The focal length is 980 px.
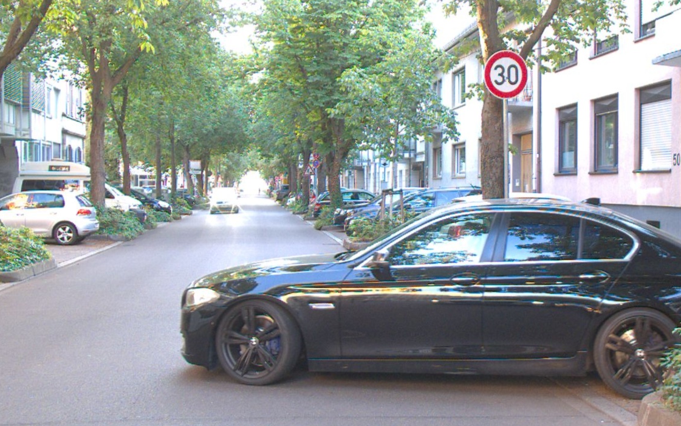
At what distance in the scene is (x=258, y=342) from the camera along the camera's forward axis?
7.81 meters

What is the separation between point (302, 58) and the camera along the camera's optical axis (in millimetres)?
38775

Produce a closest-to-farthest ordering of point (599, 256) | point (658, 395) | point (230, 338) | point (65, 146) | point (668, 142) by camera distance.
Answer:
point (658, 395)
point (230, 338)
point (599, 256)
point (668, 142)
point (65, 146)

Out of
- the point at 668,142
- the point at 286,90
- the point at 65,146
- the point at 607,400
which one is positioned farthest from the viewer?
the point at 65,146

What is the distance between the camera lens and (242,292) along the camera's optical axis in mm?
7734

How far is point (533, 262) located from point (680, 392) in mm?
1505

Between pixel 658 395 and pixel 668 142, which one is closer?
pixel 658 395

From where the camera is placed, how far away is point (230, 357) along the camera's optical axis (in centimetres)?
791

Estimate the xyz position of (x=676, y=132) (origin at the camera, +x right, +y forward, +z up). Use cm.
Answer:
(736, 2116, 169)

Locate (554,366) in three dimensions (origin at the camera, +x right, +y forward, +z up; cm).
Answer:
(164, 746, -112)

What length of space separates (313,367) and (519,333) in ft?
5.47

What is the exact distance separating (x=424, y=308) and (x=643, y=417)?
1776 millimetres

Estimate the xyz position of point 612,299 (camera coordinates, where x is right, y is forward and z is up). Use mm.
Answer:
(2047, 7303, -619)

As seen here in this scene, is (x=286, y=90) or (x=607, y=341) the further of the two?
(x=286, y=90)

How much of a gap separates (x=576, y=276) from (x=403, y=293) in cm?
132

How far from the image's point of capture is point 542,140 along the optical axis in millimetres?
31080

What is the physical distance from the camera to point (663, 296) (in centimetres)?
718

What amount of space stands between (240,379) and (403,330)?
4.39ft

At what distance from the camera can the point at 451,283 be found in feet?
24.7

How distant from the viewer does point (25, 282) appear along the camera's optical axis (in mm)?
17478

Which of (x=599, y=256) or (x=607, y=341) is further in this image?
(x=599, y=256)

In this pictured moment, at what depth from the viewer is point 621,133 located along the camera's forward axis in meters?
24.3

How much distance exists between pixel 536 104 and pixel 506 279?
82.8 feet
